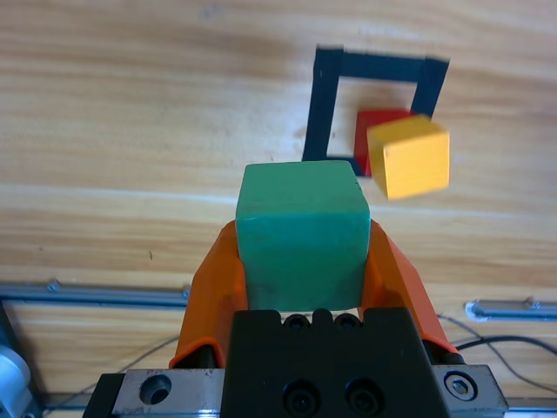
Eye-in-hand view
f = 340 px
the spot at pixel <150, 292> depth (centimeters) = 35.6
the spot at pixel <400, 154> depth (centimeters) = 20.9
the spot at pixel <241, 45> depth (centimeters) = 24.7
